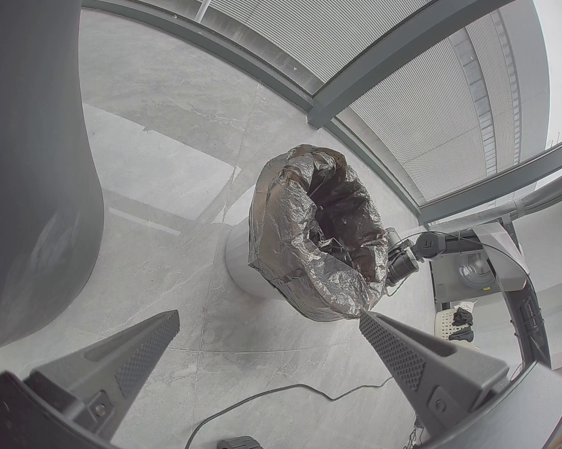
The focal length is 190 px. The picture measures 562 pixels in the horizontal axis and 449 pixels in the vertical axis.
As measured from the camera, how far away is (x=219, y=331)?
1.095ft

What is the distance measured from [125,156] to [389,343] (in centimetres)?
47.3

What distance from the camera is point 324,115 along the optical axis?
2.493ft

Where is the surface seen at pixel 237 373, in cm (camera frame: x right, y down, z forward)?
(-8.4, 30.3, 32.4)

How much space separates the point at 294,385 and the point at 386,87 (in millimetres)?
1205

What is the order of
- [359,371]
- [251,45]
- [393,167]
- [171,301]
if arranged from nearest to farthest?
[171,301], [359,371], [251,45], [393,167]

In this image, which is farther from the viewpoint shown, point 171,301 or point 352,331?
point 352,331

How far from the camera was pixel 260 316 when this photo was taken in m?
0.398

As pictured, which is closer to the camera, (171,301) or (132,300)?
(132,300)

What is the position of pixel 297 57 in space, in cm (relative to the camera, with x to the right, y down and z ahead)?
(8.6, -73.4, 67.1)

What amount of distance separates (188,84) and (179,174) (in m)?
0.326

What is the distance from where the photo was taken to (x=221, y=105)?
0.505m

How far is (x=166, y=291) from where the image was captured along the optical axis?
0.977 ft

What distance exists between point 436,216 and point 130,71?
7.213 feet

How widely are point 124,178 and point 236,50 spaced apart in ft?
2.331

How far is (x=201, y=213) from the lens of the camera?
0.383 metres

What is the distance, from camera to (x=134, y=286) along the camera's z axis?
0.264 metres

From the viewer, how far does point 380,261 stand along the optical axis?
291mm

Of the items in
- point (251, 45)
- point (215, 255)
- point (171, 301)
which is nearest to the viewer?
point (171, 301)

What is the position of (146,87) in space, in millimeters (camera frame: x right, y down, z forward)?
(-349, -360, 359)

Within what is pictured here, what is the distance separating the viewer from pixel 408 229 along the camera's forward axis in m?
1.297

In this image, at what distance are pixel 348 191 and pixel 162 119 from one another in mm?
451

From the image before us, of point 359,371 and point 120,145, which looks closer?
point 120,145
